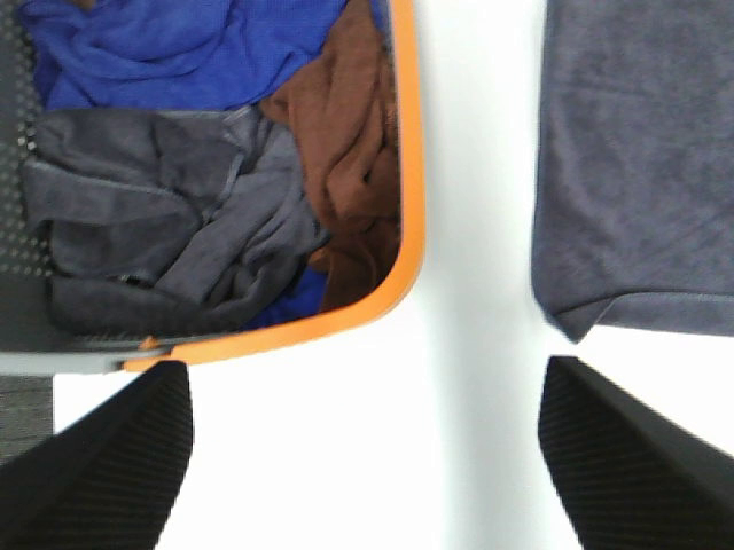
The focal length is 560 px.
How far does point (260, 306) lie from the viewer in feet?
1.177

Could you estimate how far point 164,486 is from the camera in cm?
10.6

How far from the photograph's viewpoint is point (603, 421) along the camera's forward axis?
0.095 metres

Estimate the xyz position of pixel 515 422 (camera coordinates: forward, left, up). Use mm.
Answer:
(413, -109, -125)

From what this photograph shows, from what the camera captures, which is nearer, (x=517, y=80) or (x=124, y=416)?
(x=124, y=416)

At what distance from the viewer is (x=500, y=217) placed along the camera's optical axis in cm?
43.5

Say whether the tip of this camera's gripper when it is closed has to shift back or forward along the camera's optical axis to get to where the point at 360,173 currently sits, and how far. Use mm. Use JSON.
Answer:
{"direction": "forward", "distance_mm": 228}

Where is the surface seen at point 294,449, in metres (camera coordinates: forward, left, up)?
(0.423, 0.053, -0.149)

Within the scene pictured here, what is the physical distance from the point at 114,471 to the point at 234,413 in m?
0.361

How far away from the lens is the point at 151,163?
39.9 cm

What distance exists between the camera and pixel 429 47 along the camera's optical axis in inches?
18.03

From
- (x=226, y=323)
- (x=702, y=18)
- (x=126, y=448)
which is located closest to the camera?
(x=126, y=448)

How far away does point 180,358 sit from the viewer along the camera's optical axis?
244mm

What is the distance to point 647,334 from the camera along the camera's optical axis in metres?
0.414

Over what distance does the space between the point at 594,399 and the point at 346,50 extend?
332 mm

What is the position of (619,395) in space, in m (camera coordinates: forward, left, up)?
(0.100, -0.045, -0.026)

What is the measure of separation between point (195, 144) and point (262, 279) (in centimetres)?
11.8

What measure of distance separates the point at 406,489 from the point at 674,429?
0.355 metres

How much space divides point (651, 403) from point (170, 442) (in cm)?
39.2

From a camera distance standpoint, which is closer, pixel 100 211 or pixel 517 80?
pixel 100 211

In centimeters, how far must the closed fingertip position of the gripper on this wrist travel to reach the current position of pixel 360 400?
31.4

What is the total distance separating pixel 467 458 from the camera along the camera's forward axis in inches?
16.22

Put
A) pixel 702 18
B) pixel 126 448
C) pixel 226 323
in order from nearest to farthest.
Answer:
1. pixel 126 448
2. pixel 226 323
3. pixel 702 18

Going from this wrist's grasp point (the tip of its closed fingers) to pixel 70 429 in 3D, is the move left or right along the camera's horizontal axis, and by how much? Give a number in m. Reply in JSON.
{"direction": "left", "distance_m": 0.045}

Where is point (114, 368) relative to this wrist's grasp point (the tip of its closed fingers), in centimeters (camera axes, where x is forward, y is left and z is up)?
(12.7, 10.9, -2.0)

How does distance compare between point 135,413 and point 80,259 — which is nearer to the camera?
point 135,413

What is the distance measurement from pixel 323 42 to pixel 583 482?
0.360m
